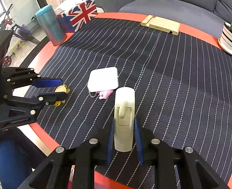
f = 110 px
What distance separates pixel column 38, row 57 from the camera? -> 34.1 cm
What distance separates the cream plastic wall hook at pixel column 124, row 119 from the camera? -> 11.8 cm
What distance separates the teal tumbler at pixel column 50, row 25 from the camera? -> 27.5 cm
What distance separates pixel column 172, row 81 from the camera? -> 20.2 cm
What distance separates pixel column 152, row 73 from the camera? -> 21.5 cm
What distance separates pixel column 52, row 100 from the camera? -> 15.1 cm
